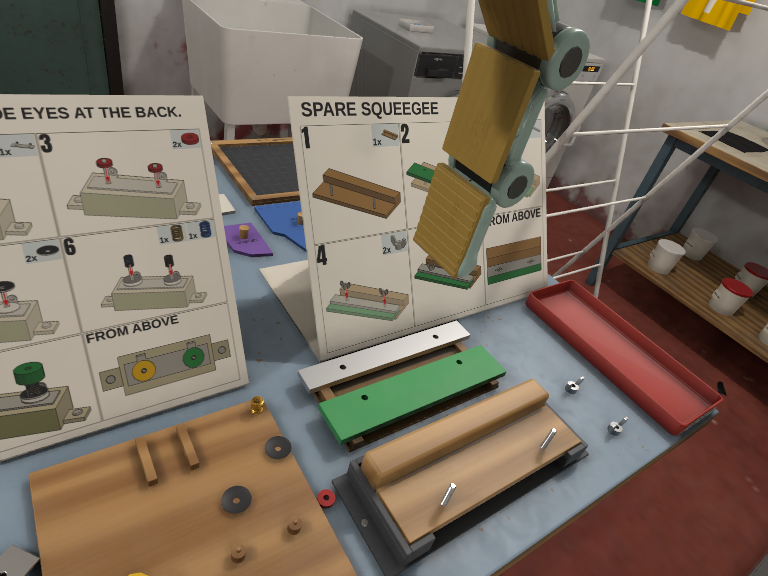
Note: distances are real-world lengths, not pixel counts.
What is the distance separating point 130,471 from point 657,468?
1.75 m

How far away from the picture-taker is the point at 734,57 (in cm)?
242.1

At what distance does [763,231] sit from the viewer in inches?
97.02

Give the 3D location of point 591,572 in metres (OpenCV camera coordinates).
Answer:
(0.563, 0.771, 1.366)

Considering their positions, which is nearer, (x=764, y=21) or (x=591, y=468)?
(x=591, y=468)

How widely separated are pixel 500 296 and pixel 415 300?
6.47 inches

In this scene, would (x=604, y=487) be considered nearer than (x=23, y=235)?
No

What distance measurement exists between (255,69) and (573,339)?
1.55 meters

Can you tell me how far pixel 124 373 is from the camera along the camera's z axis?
48.2 centimetres

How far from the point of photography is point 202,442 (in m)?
0.48

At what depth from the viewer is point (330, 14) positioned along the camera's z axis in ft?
7.96

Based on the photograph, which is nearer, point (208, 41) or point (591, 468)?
point (591, 468)

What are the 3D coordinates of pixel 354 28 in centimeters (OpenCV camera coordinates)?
(-14.4, -126.5, 245.5)

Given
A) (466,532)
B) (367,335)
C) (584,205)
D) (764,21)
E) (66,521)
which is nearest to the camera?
(66,521)

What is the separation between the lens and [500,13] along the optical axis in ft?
0.58

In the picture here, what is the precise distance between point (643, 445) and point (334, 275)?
0.43 meters

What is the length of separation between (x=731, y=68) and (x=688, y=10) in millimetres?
355

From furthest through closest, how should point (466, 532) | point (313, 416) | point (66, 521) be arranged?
1. point (313, 416)
2. point (466, 532)
3. point (66, 521)

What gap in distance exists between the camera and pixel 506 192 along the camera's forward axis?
0.21 metres

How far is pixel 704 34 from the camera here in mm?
2504

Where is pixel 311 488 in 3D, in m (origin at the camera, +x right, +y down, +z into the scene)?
(-0.069, 0.191, 0.480)

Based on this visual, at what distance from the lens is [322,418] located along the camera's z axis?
0.55 m

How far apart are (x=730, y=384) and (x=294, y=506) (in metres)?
2.31
